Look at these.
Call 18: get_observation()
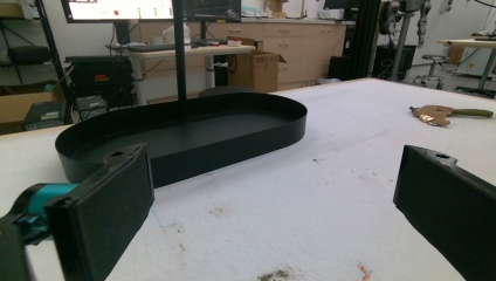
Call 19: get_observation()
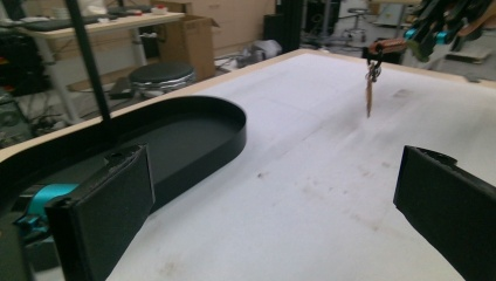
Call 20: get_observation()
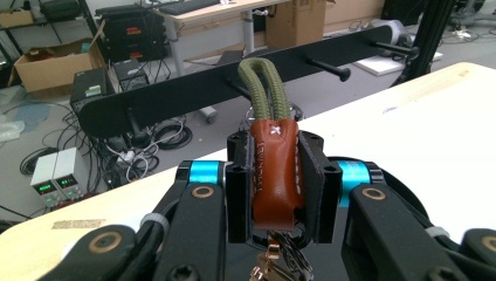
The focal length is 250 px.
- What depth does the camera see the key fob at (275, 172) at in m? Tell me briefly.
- Around 0.09 m.
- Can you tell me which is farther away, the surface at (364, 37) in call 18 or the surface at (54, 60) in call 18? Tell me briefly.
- That would be the surface at (54, 60) in call 18.
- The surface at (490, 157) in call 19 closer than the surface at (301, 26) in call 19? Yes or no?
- yes
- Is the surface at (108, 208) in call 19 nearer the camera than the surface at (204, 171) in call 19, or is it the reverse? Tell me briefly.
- The closer one is the surface at (108, 208) in call 19.
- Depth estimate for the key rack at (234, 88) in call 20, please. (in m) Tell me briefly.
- Somewhere near 0.18 m.
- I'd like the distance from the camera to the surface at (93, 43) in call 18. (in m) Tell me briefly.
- Roughly 2.66 m.
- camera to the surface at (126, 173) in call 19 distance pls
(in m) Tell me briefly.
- 0.07 m or so.
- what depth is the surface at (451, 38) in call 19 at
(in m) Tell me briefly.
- About 0.32 m.
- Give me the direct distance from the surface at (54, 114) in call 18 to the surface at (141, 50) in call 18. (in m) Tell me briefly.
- Approximately 0.55 m.
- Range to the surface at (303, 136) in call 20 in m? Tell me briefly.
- 0.11 m.
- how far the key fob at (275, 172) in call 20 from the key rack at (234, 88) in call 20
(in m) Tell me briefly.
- Best guess: 0.10 m.
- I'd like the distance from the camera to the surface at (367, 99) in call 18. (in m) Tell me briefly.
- It's roughly 0.50 m from the lens.
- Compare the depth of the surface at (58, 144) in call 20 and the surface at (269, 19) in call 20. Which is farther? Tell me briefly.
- The farther one is the surface at (269, 19) in call 20.
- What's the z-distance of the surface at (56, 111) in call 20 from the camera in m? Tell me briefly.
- The surface at (56, 111) in call 20 sits about 1.96 m away.
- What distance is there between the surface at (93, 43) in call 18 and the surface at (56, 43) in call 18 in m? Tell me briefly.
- Approximately 0.32 m.
